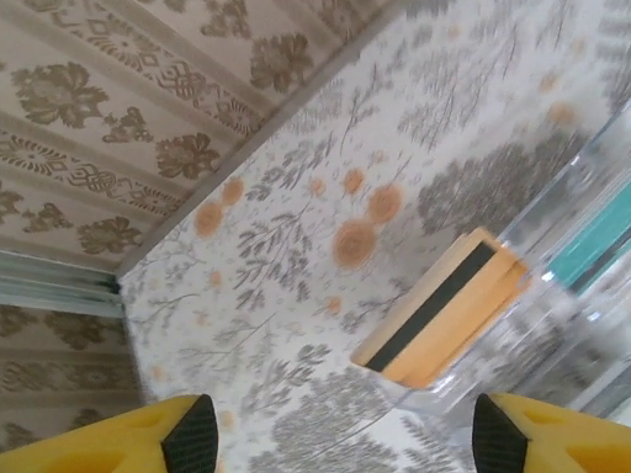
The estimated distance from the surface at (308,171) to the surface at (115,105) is 18.3 cm.
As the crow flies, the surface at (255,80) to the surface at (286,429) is 32.4 cm.
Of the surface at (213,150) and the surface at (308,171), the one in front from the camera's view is the surface at (308,171).
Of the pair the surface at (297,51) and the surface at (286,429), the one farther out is the surface at (297,51).
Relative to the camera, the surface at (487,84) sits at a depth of 36.2 cm.
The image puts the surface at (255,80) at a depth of 47.5 cm.
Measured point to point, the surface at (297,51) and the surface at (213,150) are 14.1 cm apart.
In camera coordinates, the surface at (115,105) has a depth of 43.7 cm.
